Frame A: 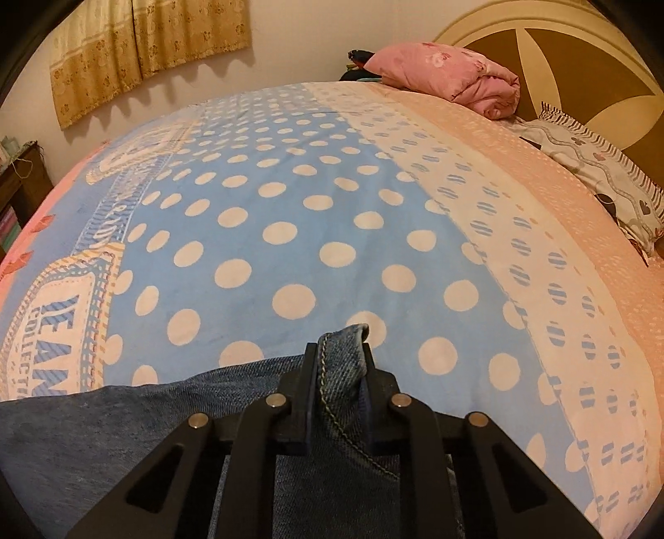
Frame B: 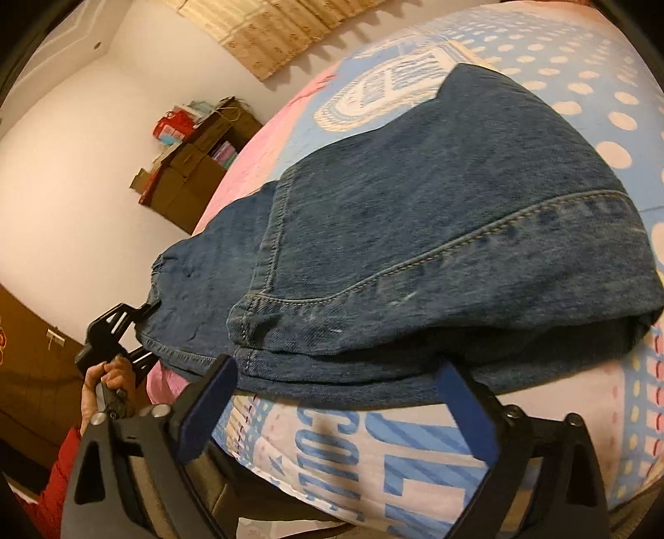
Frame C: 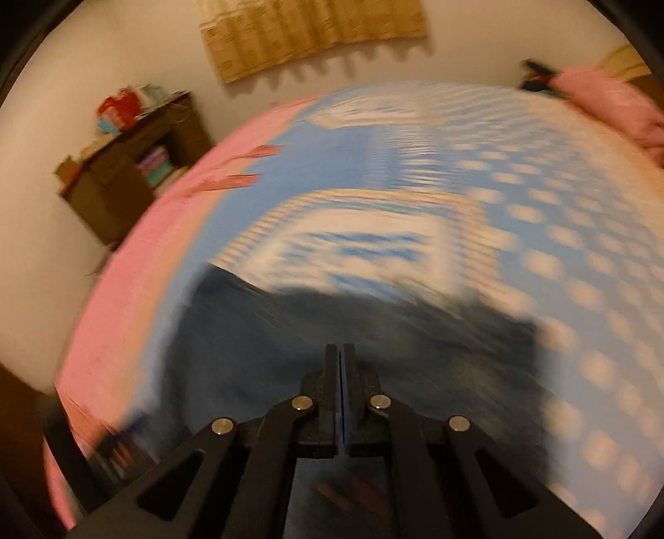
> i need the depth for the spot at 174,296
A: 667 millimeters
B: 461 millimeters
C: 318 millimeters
C
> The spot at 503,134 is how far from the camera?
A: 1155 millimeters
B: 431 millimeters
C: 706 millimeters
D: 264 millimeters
B
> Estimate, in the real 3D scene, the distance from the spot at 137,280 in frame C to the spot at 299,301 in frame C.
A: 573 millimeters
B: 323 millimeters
B
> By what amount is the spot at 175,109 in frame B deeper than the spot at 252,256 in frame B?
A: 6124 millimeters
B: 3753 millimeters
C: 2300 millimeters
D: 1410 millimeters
D
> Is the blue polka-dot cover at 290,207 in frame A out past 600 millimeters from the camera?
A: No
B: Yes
A
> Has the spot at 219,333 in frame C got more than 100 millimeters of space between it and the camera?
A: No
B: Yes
B
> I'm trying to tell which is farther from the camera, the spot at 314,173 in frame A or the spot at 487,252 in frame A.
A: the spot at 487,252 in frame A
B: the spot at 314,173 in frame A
B
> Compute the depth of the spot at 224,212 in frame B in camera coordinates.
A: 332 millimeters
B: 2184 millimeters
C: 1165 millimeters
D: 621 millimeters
A
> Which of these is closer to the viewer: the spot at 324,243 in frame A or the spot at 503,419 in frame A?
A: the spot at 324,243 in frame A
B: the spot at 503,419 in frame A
B
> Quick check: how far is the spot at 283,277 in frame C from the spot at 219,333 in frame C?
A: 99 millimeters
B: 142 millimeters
A
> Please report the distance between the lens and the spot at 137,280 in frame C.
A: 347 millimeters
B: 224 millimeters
A
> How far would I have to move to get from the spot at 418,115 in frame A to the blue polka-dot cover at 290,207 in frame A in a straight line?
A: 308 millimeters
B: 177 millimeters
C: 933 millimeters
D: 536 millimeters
D
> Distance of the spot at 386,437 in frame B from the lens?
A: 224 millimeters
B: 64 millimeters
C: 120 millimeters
C
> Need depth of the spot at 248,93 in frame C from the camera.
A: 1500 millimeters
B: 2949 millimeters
A
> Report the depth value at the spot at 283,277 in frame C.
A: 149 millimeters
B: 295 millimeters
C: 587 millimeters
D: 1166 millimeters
B
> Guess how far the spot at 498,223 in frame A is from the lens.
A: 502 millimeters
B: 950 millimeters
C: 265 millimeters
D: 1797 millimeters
C
